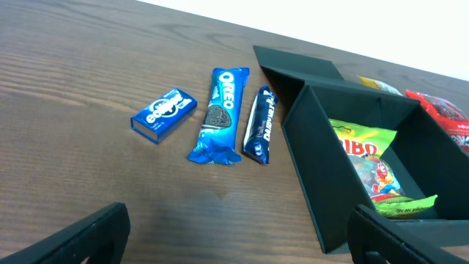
(1) Gripper needs to go left or right to reach the blue Oreo packet @ (x=214, y=150)?
Solution: left
(2) How far ahead, along the approach direction, is the blue Oreo packet @ (x=214, y=150) from the gripper fingers in inches?
Solution: 5.9 inches
